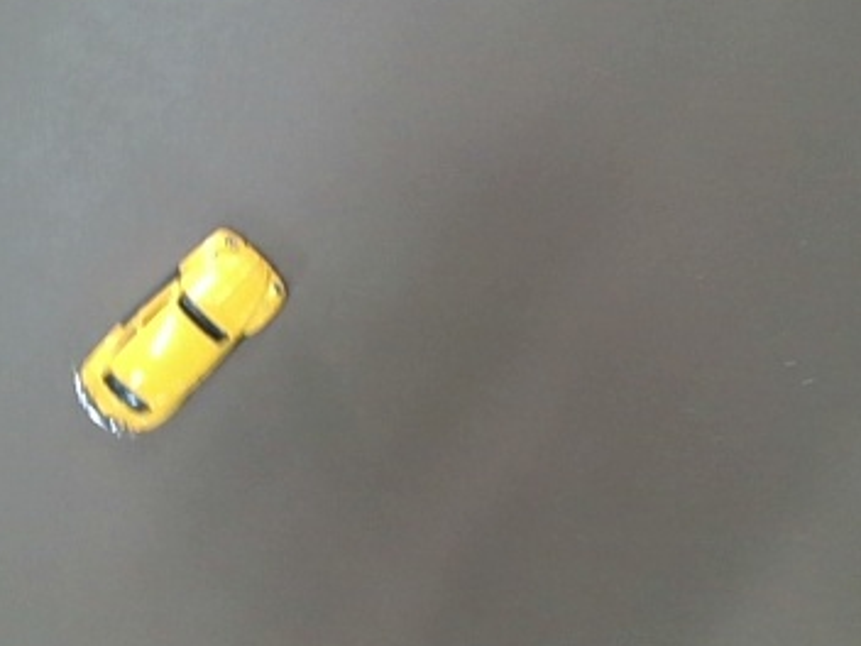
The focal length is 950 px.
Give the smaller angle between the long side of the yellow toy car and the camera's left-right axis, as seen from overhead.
approx. 42 degrees
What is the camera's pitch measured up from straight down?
approx. 16 degrees
